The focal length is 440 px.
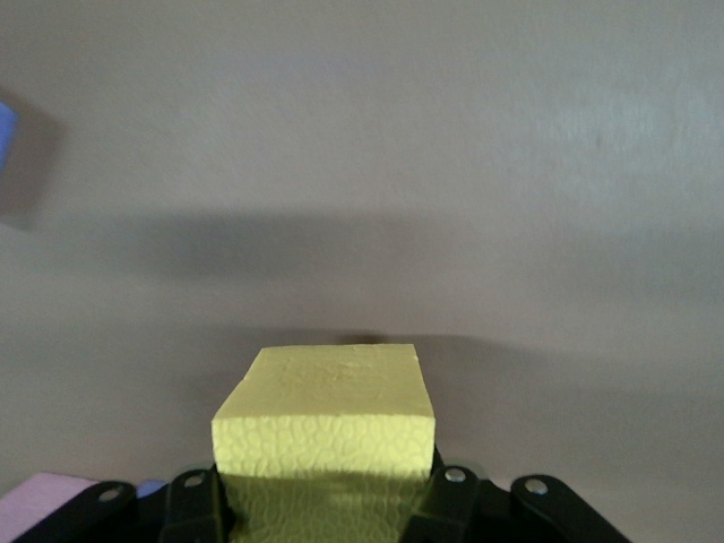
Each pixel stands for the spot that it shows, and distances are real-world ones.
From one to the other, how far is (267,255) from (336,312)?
4.2 cm

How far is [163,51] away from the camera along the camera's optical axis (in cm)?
19.4

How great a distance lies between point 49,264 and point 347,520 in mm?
206

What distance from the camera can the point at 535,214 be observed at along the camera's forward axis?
182 millimetres

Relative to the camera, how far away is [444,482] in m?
0.11

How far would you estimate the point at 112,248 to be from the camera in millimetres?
216

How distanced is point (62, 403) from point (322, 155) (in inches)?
7.79

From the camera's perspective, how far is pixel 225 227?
8.04 inches

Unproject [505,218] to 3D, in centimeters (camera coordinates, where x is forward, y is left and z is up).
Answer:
(18.5, -5.9, 2.3)

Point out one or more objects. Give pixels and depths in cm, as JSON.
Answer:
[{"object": "yellow cube", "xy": [326, 428], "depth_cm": 10.8}]

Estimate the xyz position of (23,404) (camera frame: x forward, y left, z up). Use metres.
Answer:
(0.243, 0.191, -0.073)

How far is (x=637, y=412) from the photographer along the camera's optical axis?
19.0 cm

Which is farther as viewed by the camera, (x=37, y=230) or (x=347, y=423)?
(x=37, y=230)

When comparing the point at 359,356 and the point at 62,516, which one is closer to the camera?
the point at 62,516

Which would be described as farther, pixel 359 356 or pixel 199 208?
pixel 199 208

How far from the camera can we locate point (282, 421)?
10.9 centimetres

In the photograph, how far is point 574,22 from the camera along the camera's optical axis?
168 mm

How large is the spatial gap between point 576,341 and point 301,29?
0.18 m
